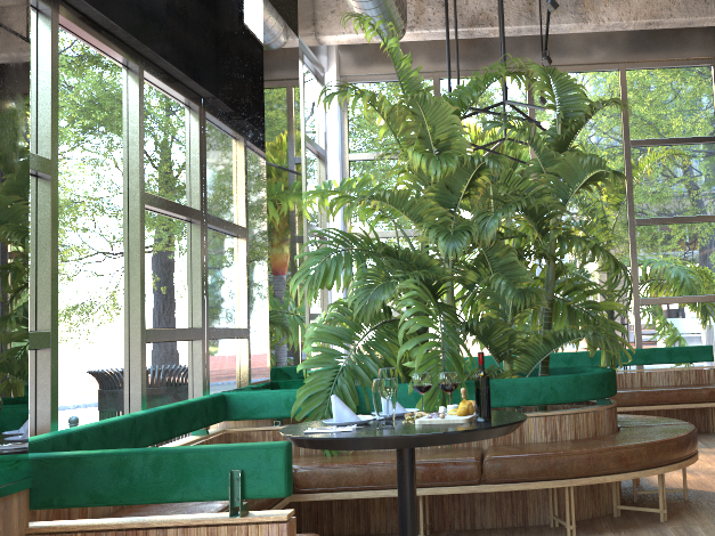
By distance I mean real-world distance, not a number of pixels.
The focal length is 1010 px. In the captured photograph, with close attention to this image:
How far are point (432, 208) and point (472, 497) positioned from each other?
183cm

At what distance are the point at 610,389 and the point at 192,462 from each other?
3.55m

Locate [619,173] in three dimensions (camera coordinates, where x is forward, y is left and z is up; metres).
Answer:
(6.15, -1.63, 0.58)

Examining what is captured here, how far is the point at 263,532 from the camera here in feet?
10.3

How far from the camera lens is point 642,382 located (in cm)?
979

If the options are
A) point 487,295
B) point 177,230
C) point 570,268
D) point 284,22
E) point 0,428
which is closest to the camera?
point 0,428

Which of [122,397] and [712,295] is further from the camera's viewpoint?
[712,295]

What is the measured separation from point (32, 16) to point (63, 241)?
95cm

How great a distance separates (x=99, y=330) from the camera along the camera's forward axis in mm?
4942

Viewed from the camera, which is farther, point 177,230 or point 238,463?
point 177,230

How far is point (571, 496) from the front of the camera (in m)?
5.44

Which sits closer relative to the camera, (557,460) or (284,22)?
(557,460)

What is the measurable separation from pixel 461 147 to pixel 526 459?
226 cm

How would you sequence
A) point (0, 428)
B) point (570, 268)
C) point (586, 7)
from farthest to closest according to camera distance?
point (570, 268) > point (586, 7) > point (0, 428)

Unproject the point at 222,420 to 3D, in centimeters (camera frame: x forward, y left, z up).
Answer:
(608, 75, -87)

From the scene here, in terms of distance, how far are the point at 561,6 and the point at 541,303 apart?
4186 millimetres

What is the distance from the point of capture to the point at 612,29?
9539mm

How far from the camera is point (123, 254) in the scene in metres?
5.25

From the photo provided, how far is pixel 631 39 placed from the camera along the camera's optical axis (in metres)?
10.1

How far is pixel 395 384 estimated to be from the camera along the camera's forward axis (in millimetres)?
4371

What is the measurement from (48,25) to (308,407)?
2.51 meters

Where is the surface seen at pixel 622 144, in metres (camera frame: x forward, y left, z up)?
(10.11, -2.70, 1.27)

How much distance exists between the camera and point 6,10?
3223 millimetres
